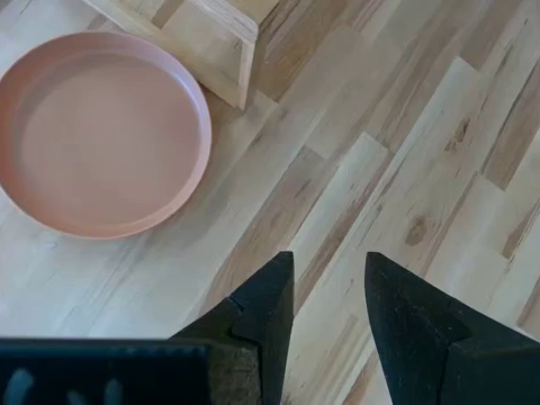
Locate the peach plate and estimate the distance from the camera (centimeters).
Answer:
(97, 133), 35.0 centimeters

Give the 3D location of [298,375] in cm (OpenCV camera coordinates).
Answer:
(2.8, 16.9, 35.2)

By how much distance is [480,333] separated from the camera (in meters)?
0.06

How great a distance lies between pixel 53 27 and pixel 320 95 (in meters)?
0.26

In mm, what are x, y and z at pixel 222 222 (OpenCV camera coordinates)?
(-45, 19, 357)

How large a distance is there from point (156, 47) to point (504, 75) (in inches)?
15.22

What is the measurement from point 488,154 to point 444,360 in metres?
0.41

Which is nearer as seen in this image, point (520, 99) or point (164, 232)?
point (164, 232)

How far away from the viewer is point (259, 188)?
1.194 feet

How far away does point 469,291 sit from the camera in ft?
1.24

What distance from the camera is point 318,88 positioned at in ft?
1.25

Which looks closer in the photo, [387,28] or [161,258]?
[161,258]

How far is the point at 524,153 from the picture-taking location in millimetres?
401

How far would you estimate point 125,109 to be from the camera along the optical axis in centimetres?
35.5

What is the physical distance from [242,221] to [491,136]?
0.30 metres

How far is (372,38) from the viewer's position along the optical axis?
0.39 metres

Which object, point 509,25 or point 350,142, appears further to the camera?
point 509,25

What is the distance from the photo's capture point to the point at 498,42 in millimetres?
411
